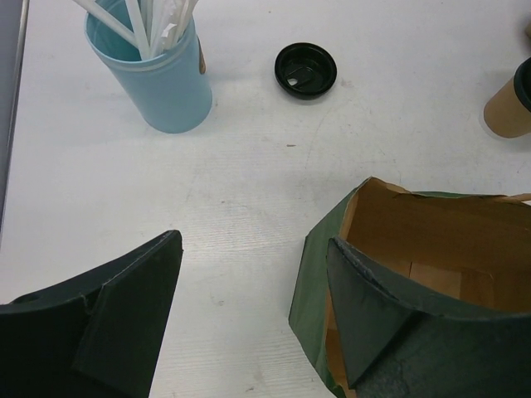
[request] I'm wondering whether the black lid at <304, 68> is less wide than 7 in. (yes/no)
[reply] yes
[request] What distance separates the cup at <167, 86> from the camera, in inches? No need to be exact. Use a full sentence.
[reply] The range from the camera to the cup at <167, 86> is 14 in.
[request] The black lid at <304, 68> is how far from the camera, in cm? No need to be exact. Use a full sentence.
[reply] Measured from the camera, the black lid at <304, 68> is 48 cm away.
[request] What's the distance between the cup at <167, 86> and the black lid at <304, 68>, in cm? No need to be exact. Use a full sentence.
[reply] The estimated distance from the black lid at <304, 68> to the cup at <167, 86> is 22 cm.
